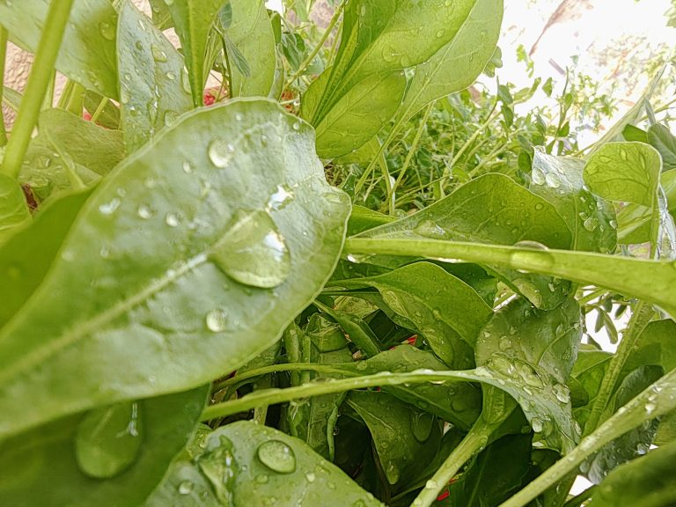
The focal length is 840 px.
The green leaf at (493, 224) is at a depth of 0.139 m.
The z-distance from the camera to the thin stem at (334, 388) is 0.121 m.
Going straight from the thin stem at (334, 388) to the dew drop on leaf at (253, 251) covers 0.032 m.
